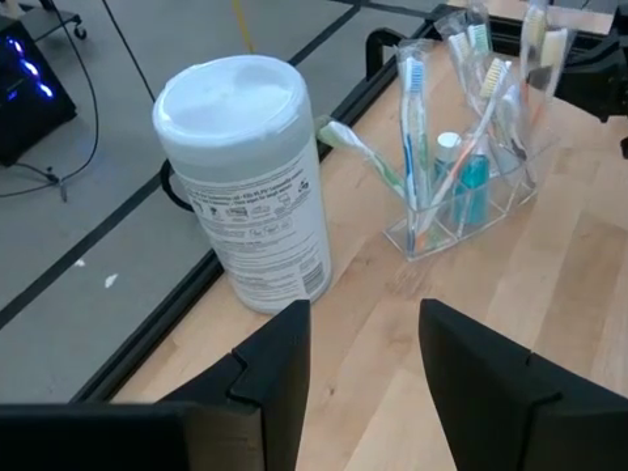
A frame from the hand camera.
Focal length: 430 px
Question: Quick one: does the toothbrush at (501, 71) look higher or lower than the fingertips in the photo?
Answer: Higher.

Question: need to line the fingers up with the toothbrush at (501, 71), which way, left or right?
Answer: Right.

